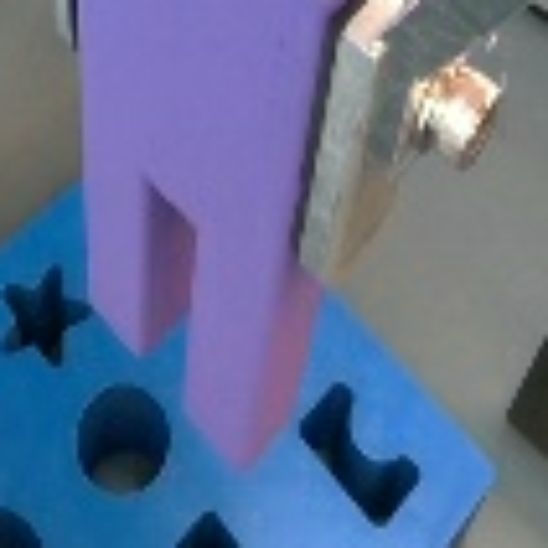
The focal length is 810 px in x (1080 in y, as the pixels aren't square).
The actual distance between the point at (411, 426) and the point at (442, 111) is close to 10.8 inches.
distance from the point at (23, 188) to the point at (23, 173) is roughly 0.3 inches
The point at (126, 281) and the point at (250, 266) are 1.8 inches apart.
Of the point at (126, 281) and the point at (317, 85), the lower depth value goes to the point at (317, 85).
The camera sees the point at (250, 266) at a depth of 5.9 inches.
Along the camera's viewing axis, the point at (23, 173) is 18.2 inches out.
Out of the point at (23, 188) and the point at (442, 111), closest to the camera is the point at (442, 111).
